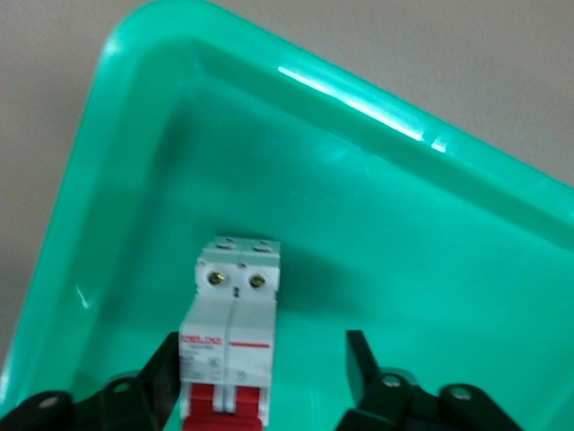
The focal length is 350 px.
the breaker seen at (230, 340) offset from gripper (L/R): Left by 1.1 cm.
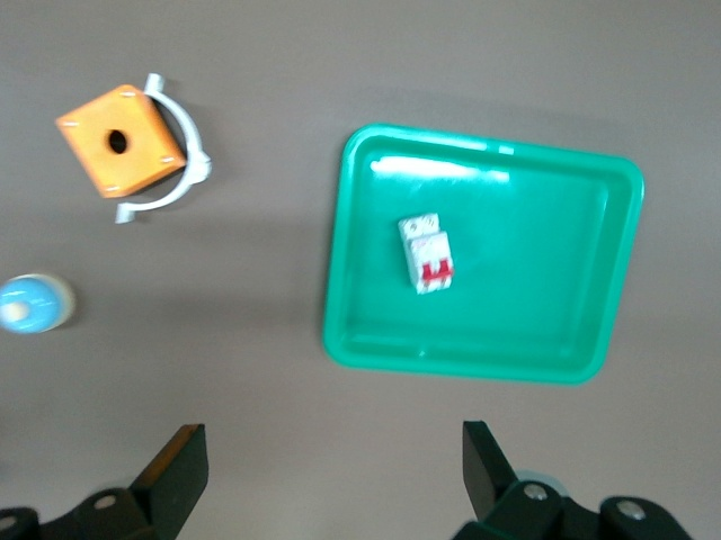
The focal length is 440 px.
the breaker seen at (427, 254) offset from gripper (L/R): Right by 7.7 cm.
